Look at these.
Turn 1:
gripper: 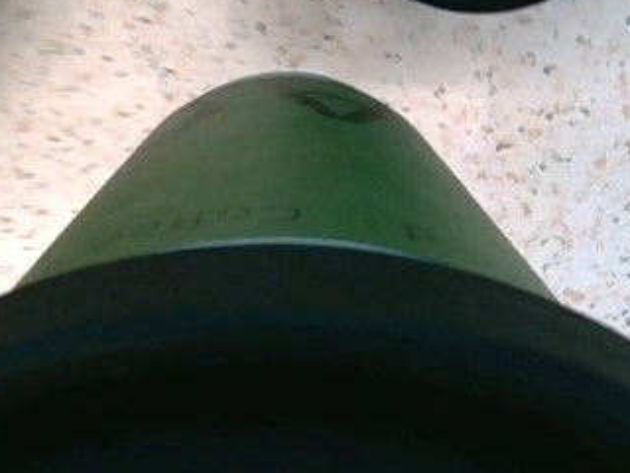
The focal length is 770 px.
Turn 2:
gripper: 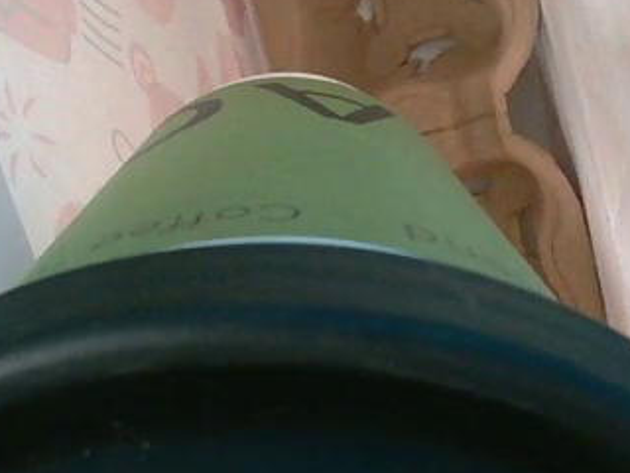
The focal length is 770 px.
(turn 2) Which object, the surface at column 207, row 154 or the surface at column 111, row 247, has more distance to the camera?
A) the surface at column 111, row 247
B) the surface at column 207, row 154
B) the surface at column 207, row 154
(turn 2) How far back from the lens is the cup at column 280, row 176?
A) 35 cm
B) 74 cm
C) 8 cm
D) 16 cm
C) 8 cm
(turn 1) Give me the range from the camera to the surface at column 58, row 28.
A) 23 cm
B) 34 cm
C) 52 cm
A) 23 cm
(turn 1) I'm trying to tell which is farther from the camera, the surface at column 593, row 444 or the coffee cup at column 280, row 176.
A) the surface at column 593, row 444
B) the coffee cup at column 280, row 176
B) the coffee cup at column 280, row 176
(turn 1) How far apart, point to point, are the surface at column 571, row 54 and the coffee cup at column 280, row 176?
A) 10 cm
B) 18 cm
B) 18 cm
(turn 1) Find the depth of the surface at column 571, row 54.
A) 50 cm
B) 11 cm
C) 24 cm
C) 24 cm
